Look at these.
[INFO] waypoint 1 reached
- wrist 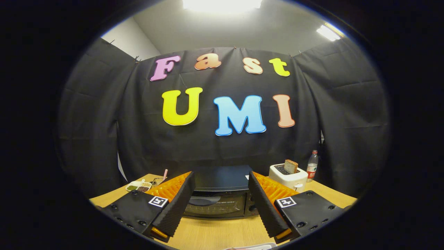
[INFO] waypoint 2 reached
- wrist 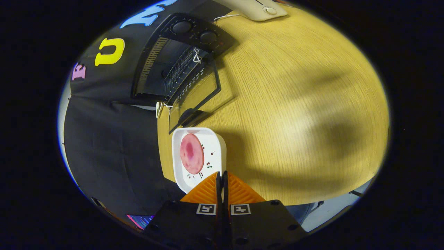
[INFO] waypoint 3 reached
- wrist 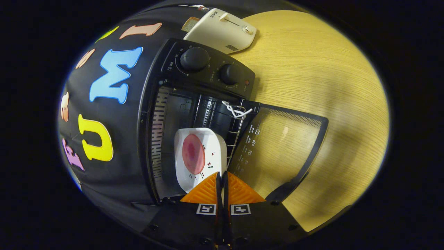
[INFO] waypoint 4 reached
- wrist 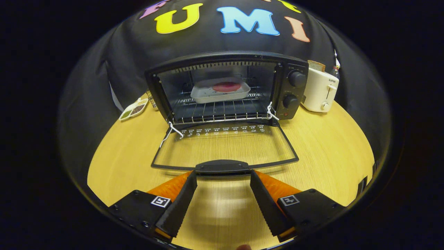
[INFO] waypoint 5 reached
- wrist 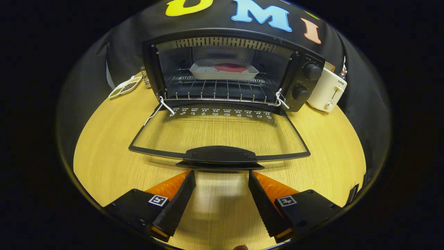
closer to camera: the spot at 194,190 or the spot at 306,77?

It looks like the spot at 194,190 is nearer.

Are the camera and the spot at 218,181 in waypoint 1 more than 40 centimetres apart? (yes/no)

No.

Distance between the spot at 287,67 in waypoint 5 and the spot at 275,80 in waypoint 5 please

6.0 centimetres

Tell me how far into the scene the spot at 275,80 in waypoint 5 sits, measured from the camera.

The spot at 275,80 in waypoint 5 sits about 21.4 centimetres away.

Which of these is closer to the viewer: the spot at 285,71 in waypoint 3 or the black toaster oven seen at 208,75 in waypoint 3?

That's the black toaster oven seen at 208,75 in waypoint 3.

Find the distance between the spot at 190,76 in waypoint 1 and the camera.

Depth: 79.7 centimetres.

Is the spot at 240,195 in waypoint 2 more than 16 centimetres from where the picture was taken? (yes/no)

No.

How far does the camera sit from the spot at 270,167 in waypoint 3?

Roughly 17.3 centimetres.

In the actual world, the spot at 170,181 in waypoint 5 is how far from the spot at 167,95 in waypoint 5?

Looks like 18.5 centimetres.

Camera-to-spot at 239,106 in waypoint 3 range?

It's roughly 17.6 centimetres from the lens.

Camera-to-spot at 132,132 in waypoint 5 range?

18.8 centimetres, roughly.

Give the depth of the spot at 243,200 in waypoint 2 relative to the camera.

Estimated at 7.5 centimetres.

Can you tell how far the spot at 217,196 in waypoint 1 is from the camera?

About 24.9 centimetres from the camera.

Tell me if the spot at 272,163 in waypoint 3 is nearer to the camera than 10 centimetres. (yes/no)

No.

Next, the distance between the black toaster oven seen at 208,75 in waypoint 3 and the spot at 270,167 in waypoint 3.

About 19.7 centimetres apart.

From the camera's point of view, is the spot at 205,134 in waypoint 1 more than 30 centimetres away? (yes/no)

Yes.

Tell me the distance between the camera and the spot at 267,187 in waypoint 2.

It's roughly 13.5 centimetres from the lens.

